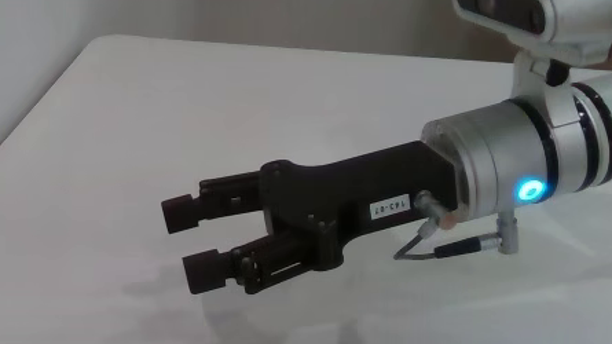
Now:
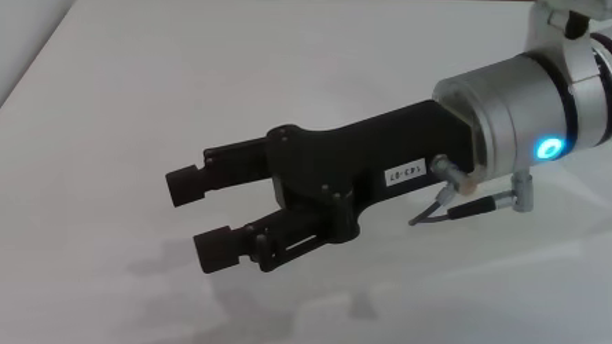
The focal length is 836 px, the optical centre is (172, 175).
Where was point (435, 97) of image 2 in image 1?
[422, 138]
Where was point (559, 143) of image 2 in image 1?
[540, 186]
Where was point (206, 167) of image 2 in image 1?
[201, 196]
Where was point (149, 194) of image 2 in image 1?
[146, 223]
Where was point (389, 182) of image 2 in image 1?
[375, 215]
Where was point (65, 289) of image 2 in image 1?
[62, 307]
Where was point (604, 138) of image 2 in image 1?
[585, 184]
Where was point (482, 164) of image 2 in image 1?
[464, 203]
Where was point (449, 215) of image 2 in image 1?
[435, 253]
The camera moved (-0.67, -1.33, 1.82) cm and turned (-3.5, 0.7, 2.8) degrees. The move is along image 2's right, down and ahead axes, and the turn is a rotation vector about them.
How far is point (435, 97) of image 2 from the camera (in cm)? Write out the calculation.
Same point in image 1: (422, 138)
Lens distortion: small
With the camera's turn undone = (422, 138) rotated by (3.5, -0.7, -2.8) degrees = (409, 75)
Parallax in x = 409 - 435 = -26 px
Pixels from centre = 409 - 172 = 237 px
Depth = (focal length * move right - pixels from centre * move ahead) / parallax = (836 * (-0.67) - 237 * 1.82) / (-26) = (-560.12 - 431.34) / (-26) = -991.46 / (-26) = 38.1 cm
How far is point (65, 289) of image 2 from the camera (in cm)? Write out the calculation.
Same point in image 1: (62, 307)
Lens distortion: small
With the camera's turn undone = (62, 307) rotated by (3.5, -0.7, -2.8) degrees = (58, 261)
Parallax in y = 261 - 289 = -28 px
Pixels from centre = 261 - 175 = 86 px
Depth = (focal length * move down - pixels from centre * move ahead) / parallax = (836 * (-1.33) - 86 * 1.82) / (-28) = (-1111.88 - 156.52) / (-28) = -1268.4 / (-28) = 45.3 cm
